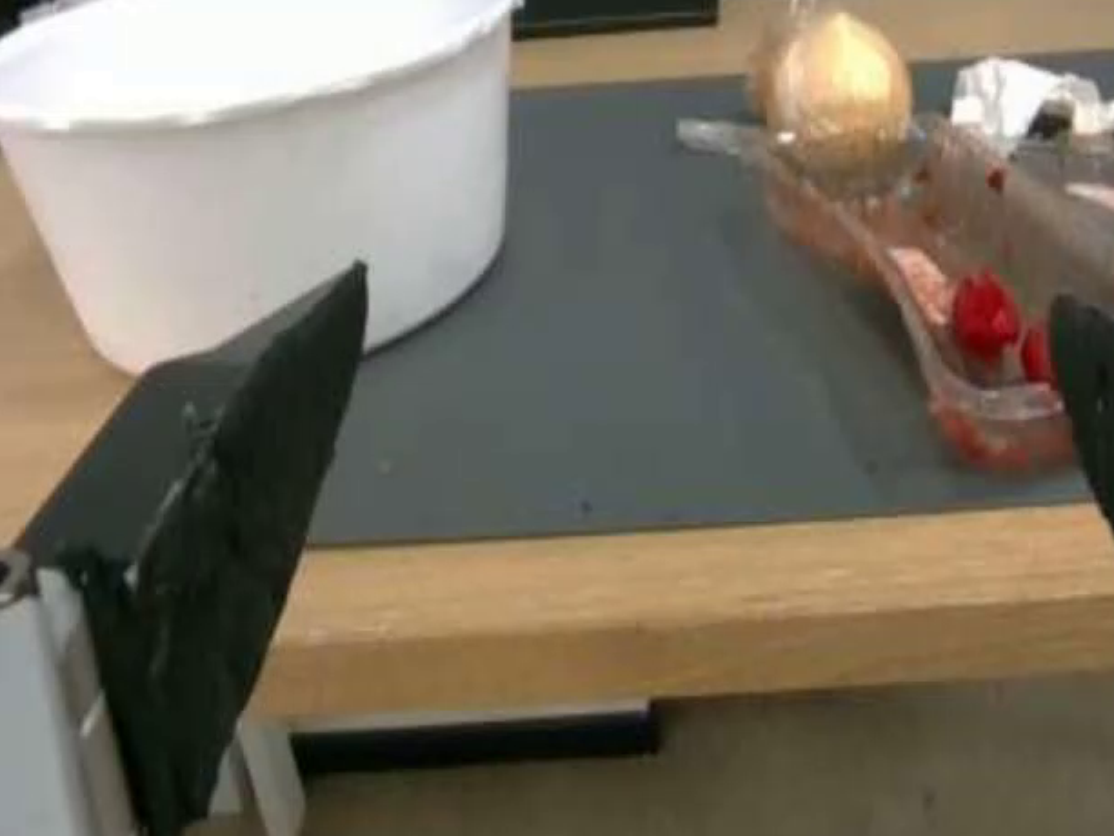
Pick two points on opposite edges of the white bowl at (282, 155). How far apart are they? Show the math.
Actual size ≈ 18.2 cm
Edges: (19, 184), (505, 132)
Size in pixels = √((505 - 19)² + (184 - 132)²) = 489 px
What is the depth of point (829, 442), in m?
0.298
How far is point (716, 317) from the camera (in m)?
0.364
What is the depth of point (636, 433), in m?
0.307
